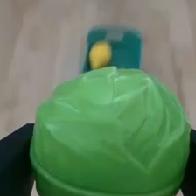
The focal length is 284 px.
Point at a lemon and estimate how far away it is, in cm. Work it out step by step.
Position in the image: (101, 53)
Edges: (89, 55), (111, 55)
Span in pixels = 111 - 89 = 22 px
True span: about 4.1 cm
Depth = focal length * true span / span in pixels = 284 * 4.1 / 22 = 52.9 cm
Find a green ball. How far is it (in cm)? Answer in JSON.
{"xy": [111, 149], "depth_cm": 7.0}
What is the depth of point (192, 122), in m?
0.479
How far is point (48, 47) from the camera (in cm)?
59.7
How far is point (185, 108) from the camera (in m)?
0.495
